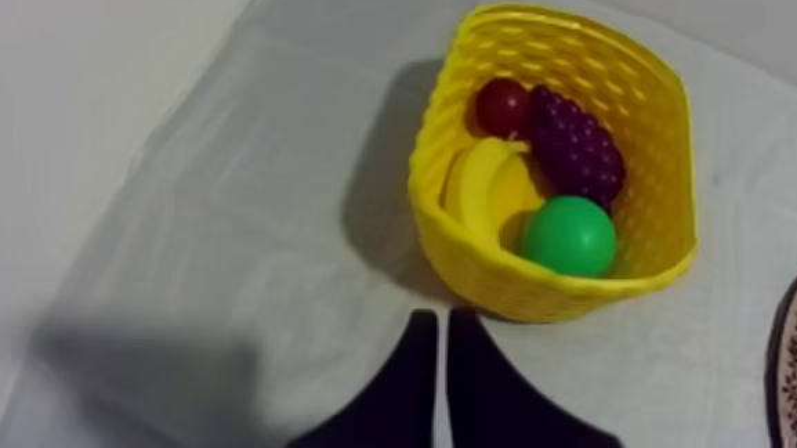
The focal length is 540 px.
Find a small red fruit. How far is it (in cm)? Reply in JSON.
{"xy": [503, 107], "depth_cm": 43.5}
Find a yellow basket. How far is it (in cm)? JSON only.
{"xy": [520, 291], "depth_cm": 29.8}
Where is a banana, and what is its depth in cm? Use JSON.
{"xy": [482, 183], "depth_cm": 40.3}
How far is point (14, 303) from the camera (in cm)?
29.2
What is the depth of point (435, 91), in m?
0.34
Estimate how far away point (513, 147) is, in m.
0.43
